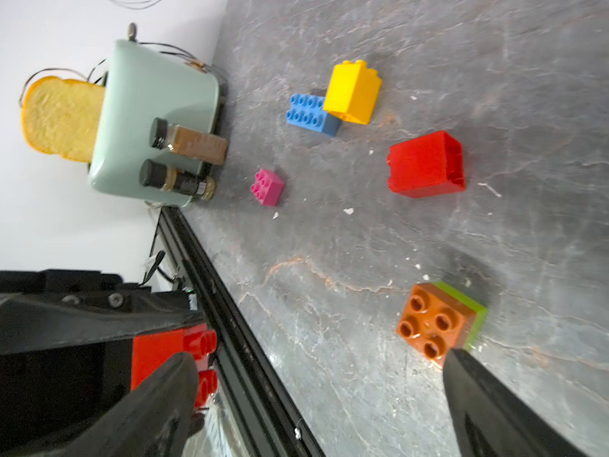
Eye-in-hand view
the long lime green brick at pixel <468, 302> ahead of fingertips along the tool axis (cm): 6.7
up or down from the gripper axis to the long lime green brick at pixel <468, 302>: down
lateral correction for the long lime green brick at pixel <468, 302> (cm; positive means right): 9.0
